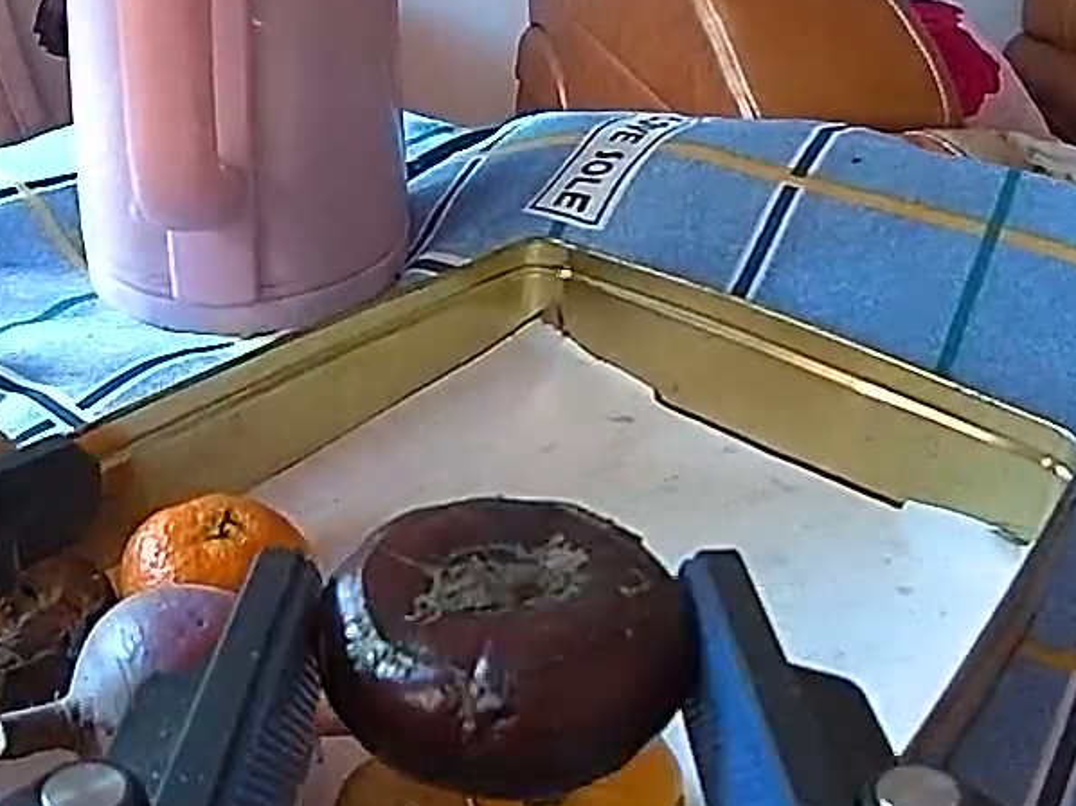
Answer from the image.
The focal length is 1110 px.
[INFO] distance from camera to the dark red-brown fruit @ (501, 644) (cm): 9.9
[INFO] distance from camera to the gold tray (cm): 31.6
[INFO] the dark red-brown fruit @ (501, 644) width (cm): 3.6
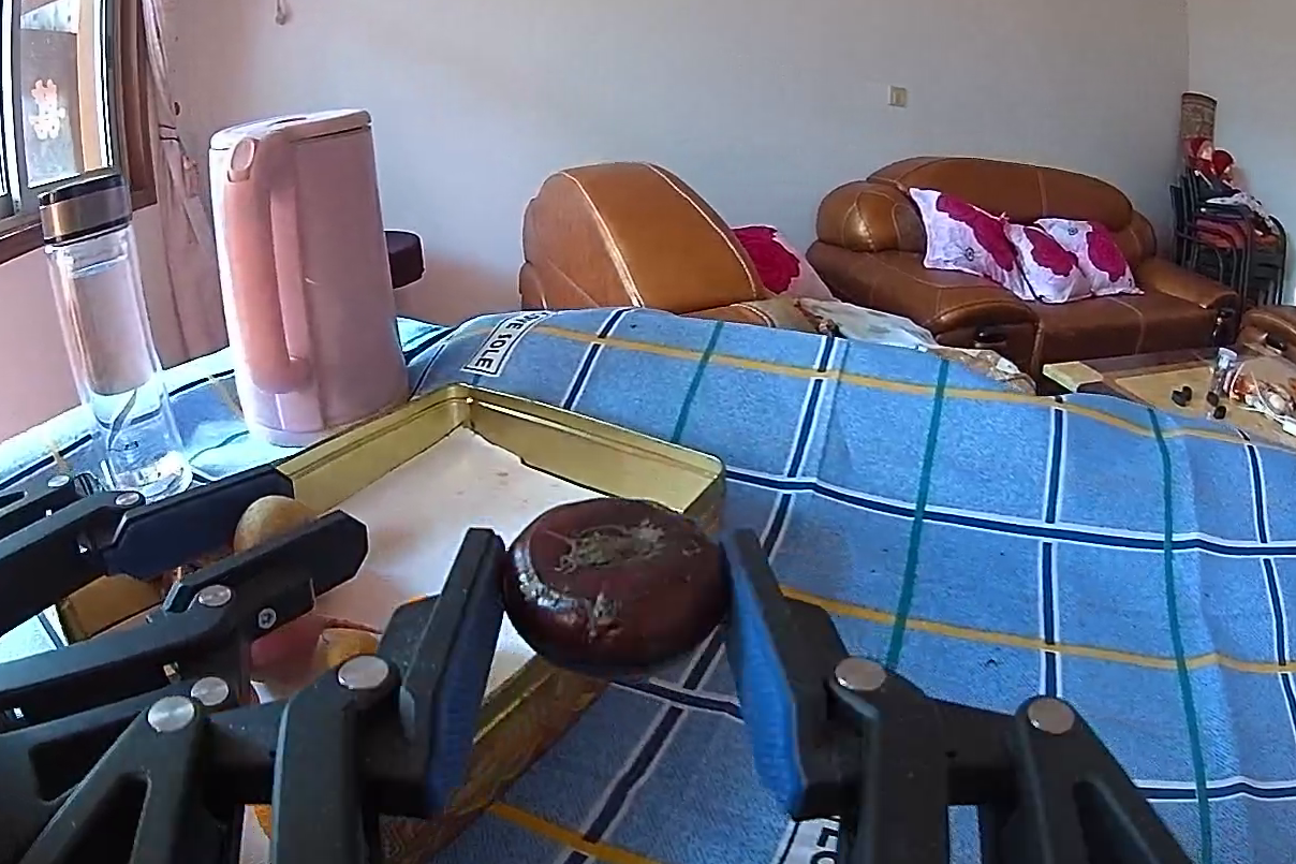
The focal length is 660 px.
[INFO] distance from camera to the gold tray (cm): 19.9
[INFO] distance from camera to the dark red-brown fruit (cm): 10.0
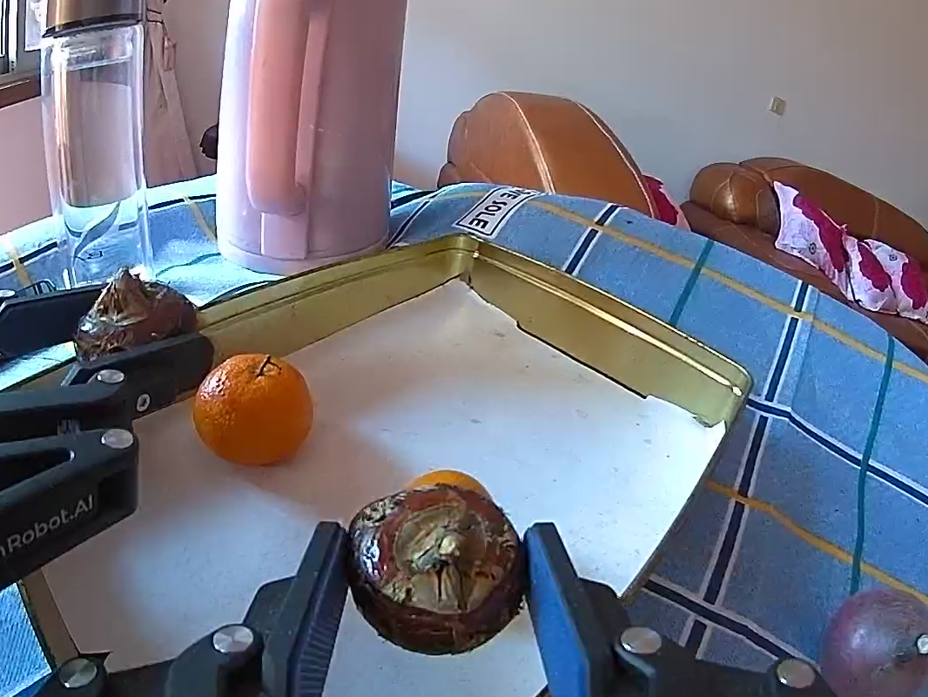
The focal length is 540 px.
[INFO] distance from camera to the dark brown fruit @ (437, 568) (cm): 10.1
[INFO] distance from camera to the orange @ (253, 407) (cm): 18.6
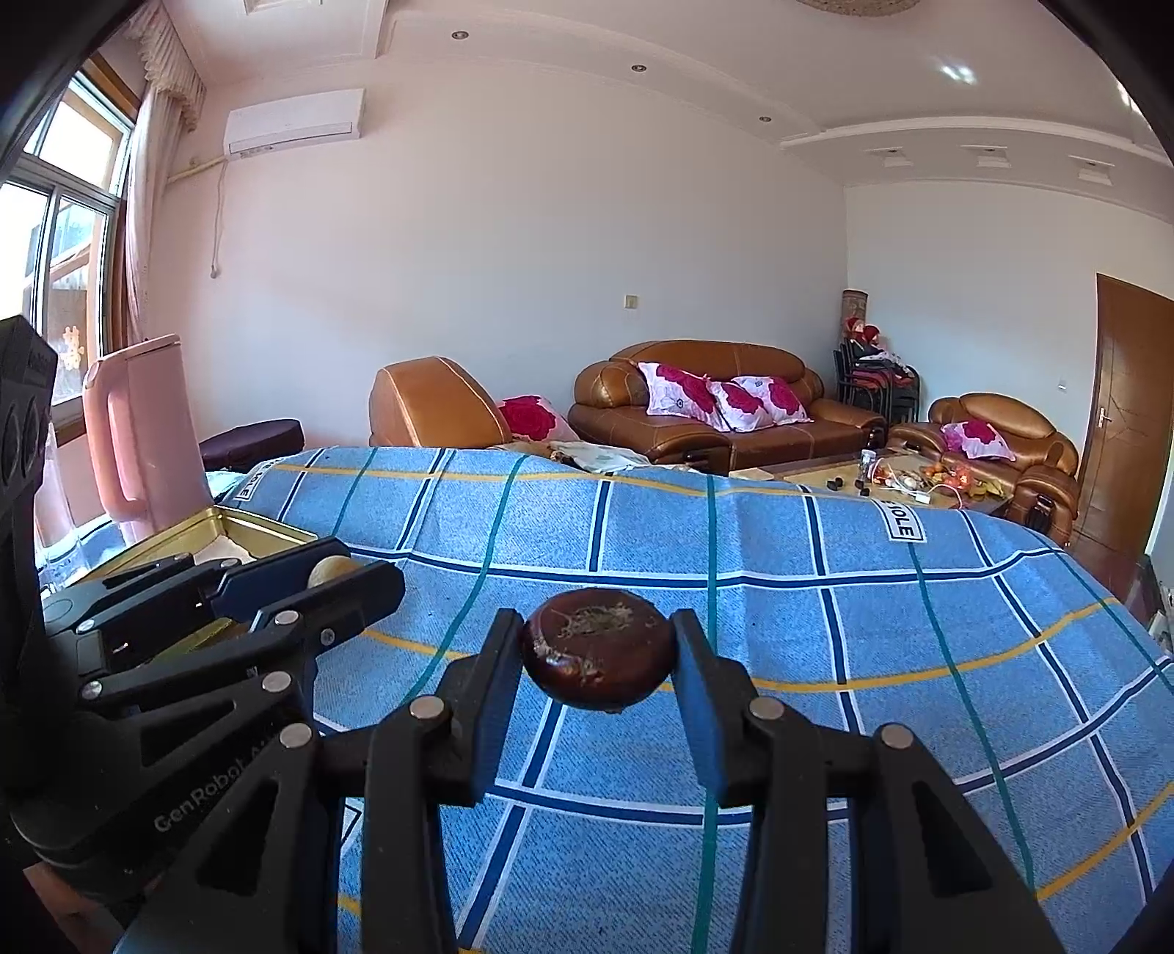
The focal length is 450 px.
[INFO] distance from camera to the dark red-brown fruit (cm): 10.0
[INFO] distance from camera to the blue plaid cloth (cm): 21.6
